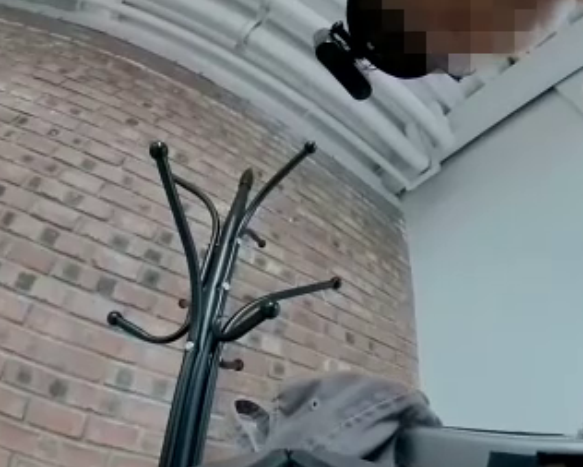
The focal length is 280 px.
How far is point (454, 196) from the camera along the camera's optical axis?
4.780 feet

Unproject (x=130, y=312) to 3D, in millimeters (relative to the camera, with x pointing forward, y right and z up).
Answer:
(530, -349, -154)

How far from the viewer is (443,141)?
126.5 centimetres

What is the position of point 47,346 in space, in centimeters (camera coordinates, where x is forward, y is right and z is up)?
(39.8, -47.3, -18.3)

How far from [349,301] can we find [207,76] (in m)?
1.158

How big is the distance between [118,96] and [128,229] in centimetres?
54.9

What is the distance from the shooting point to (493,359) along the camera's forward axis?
833 mm

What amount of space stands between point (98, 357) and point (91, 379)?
4.7 cm

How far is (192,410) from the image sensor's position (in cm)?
25.6

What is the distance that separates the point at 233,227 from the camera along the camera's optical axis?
460 mm

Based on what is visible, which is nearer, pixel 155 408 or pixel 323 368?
pixel 155 408

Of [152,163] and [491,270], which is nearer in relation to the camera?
[152,163]

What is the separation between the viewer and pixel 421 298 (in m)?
1.249

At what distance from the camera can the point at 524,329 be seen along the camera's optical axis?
0.809 m

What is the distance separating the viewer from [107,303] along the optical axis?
0.513m

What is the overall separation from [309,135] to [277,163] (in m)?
0.393

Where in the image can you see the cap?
[331, 399]

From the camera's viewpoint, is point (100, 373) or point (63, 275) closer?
point (100, 373)
